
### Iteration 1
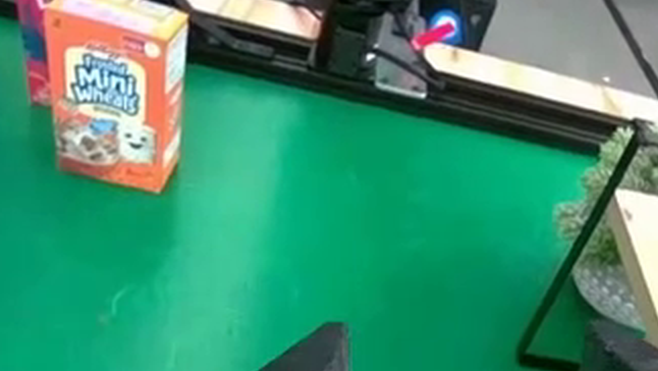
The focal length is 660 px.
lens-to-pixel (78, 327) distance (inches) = 15.4
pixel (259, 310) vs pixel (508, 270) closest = pixel (259, 310)

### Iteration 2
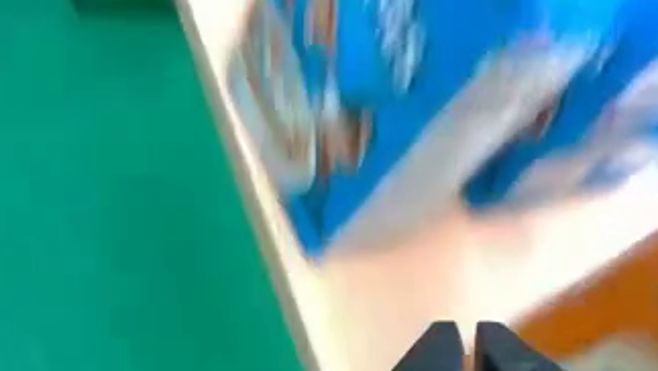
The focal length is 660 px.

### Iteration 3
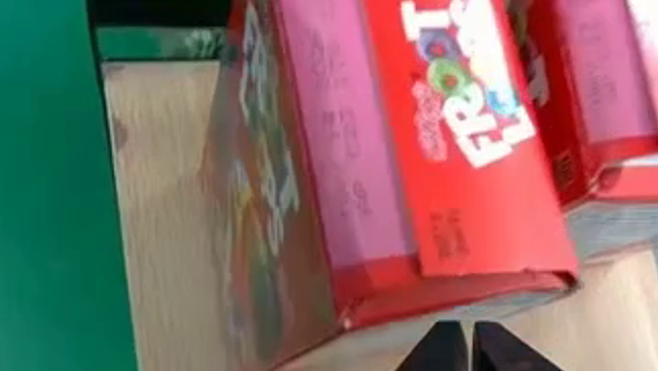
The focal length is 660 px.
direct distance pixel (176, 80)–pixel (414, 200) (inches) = 5.9
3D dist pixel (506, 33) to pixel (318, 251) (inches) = 2.0
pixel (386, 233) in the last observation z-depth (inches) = 3.7
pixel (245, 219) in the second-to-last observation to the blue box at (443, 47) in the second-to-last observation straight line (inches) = 10.1
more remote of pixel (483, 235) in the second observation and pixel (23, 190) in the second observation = pixel (23, 190) in the second observation
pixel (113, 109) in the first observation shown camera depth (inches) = 18.1
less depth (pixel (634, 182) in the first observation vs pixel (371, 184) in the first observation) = pixel (634, 182) in the first observation
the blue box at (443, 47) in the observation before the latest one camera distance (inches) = 5.4
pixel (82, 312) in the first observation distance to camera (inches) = 15.8
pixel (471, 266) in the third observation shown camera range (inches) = 3.7
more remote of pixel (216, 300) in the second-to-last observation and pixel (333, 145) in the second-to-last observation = pixel (216, 300) in the second-to-last observation
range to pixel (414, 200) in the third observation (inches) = 3.8
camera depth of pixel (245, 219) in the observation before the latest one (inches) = 14.9
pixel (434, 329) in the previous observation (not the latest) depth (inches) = 4.0
